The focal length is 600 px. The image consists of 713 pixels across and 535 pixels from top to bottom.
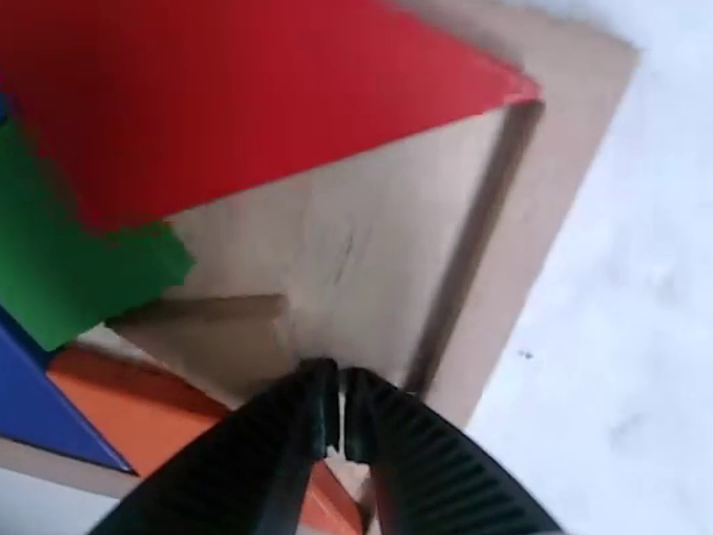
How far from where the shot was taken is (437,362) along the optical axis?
10.9 cm

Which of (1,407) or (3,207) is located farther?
(1,407)

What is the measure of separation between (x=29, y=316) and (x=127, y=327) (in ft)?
0.055

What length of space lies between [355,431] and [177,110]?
63 millimetres

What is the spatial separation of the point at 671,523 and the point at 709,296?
0.058 m

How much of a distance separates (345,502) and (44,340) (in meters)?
0.069

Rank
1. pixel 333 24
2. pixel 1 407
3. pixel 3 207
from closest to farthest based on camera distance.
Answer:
pixel 333 24
pixel 3 207
pixel 1 407

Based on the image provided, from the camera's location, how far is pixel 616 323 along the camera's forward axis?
0.346 ft

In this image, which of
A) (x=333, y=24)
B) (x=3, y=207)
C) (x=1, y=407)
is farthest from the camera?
(x=1, y=407)

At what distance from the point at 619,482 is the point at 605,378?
2.8cm

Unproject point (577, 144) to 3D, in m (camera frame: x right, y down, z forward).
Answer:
(0.031, -0.017, 0.085)

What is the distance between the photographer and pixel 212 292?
4.40 inches

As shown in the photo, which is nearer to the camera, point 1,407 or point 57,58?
point 57,58

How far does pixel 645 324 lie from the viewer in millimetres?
105

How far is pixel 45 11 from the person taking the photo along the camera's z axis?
0.081 m

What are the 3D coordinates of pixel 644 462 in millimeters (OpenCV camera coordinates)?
(58, 40, 120)

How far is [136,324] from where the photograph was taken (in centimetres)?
11.1

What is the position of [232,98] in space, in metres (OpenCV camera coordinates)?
(-0.017, -0.023, 0.083)

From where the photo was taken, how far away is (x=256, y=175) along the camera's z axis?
8.8cm

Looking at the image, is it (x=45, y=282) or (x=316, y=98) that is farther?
(x=45, y=282)

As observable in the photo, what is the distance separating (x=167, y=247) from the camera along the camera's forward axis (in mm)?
104

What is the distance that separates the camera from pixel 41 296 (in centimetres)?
10.7

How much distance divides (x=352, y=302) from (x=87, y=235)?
4.6 cm
